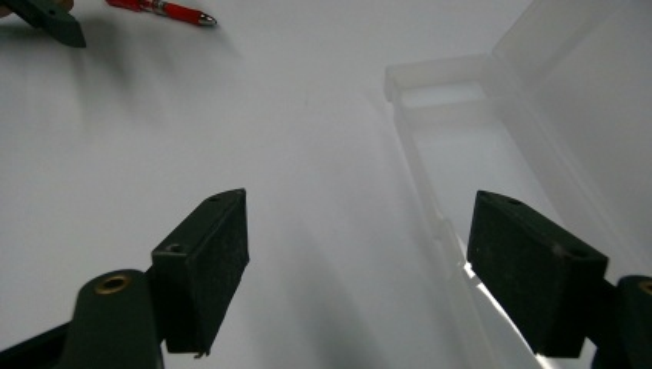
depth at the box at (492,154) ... 199 millimeters
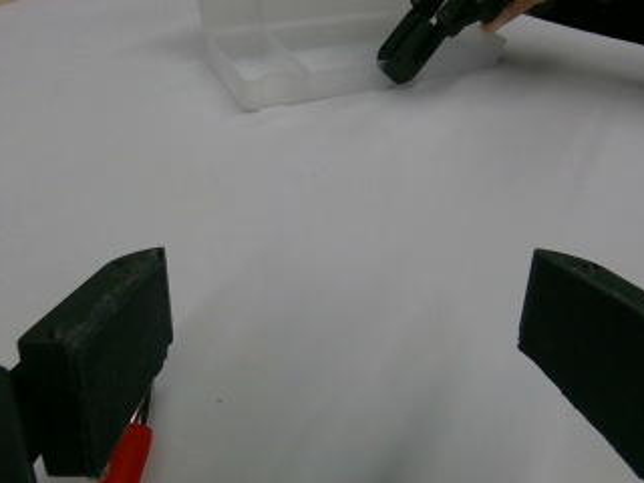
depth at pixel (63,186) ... 210 millimeters
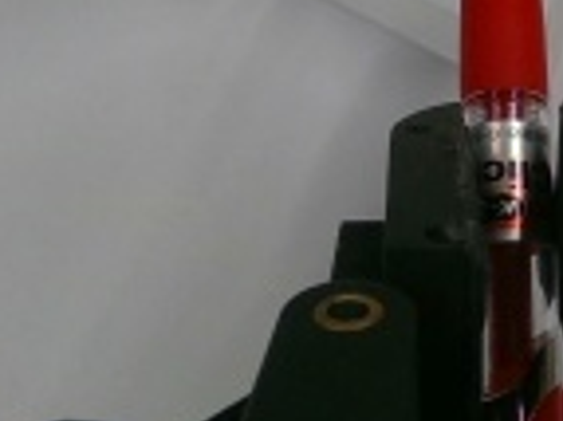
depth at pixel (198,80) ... 198 millimeters
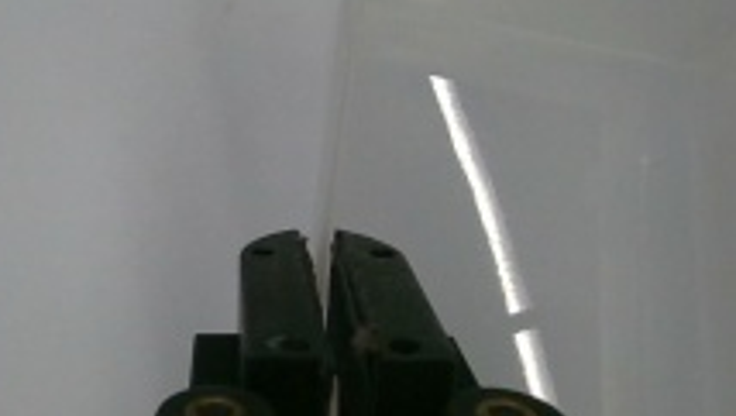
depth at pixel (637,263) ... 181 millimeters
